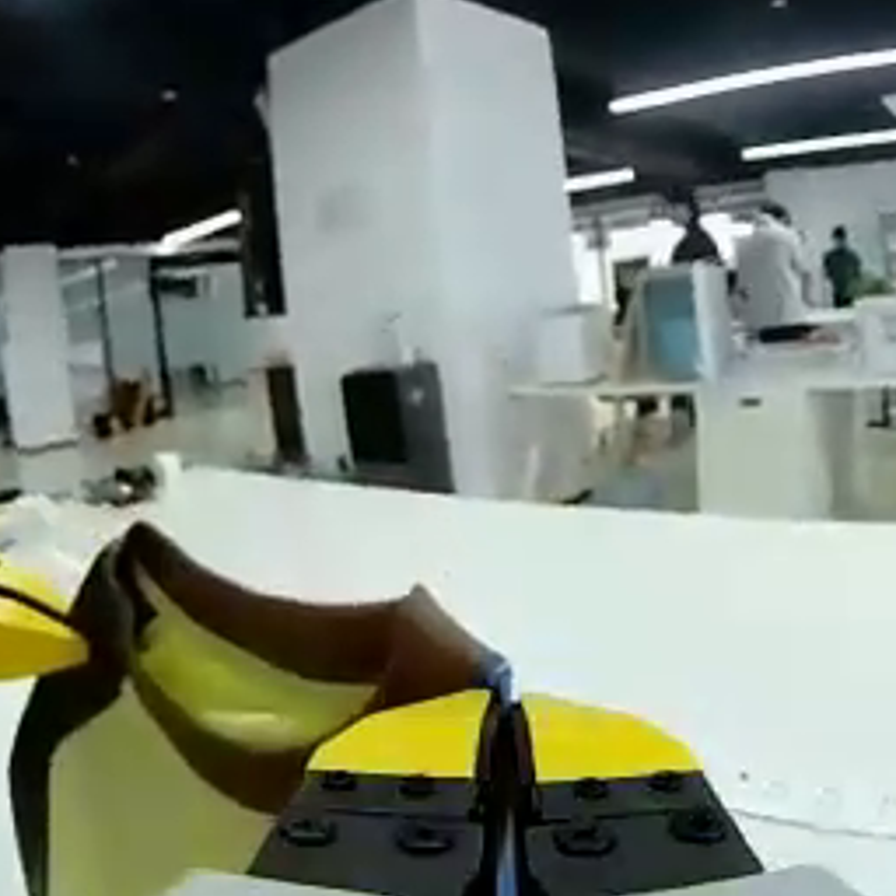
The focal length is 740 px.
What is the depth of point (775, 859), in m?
0.371
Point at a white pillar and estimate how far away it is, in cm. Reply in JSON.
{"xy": [418, 110], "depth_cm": 294.1}
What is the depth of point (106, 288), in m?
5.363
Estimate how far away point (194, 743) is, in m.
0.176
